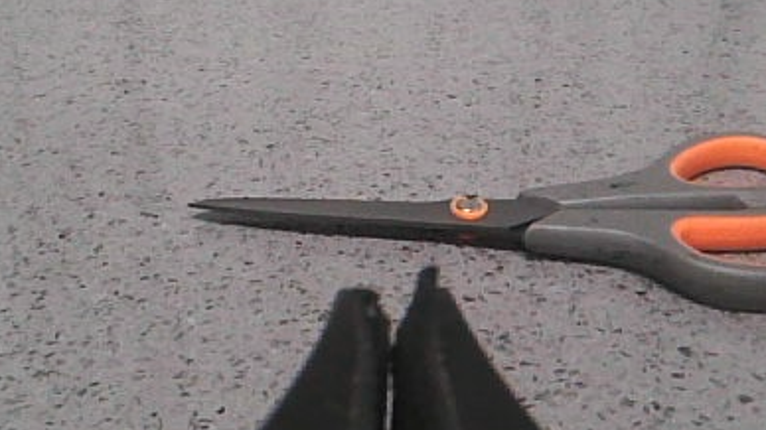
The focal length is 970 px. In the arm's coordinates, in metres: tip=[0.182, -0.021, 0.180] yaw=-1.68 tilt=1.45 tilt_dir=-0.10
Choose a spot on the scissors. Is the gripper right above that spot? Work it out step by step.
Scissors: pixel (612, 223)
Going straight down, the gripper lands: below the picture
Gap right in the picture ≈ 0.060 m
Gap up in the picture ≈ 0.127 m
Picture right, in the arm's axes = (cos(yaw), sin(yaw)) = (cos(-1.68), sin(-1.68)) = (-0.109, -0.994)
Picture up, in the arm's axes = (-sin(yaw), cos(yaw)) = (0.994, -0.109)
Move = gap right × picture right + gap up × picture up = 0.060 × (-0.109, -0.994) + 0.127 × (0.994, -0.109) = (0.120, -0.073) m
New position = tip + move = (0.182, -0.021) + (0.120, -0.073) = (0.302, -0.094) m
Distance to move = √(0.120² + (-0.073)²) = 0.140 m
Lined up (within 0.02 m)? 0.140 ≥ 0.02, so no
